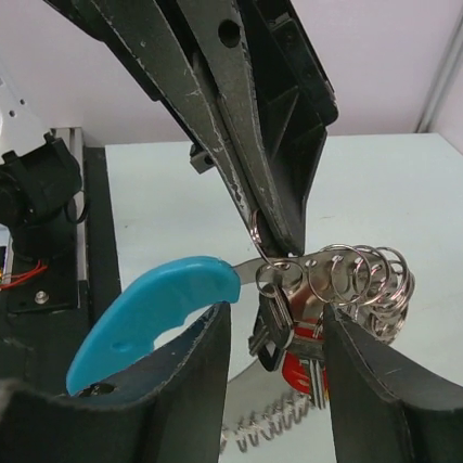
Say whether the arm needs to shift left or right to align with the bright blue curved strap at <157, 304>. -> I'd say left.
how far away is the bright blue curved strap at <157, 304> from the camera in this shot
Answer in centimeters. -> Roughly 15.2 cm from the viewpoint.
